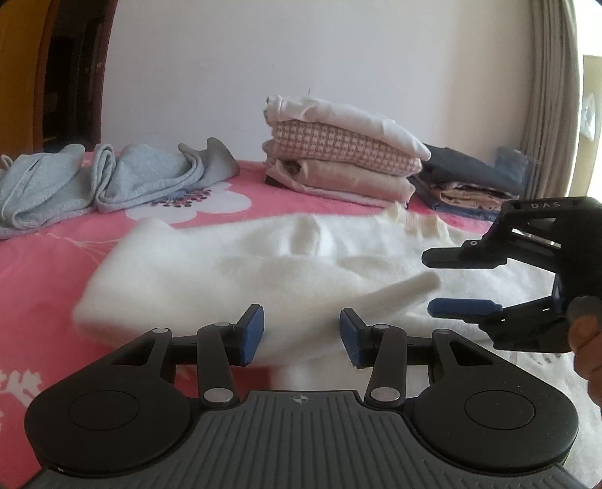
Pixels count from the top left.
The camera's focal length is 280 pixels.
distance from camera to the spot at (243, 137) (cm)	135.9
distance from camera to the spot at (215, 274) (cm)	19.6
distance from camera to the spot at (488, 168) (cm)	58.4
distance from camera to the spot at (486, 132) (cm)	130.7
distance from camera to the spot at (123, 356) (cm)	7.4
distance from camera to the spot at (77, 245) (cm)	23.2
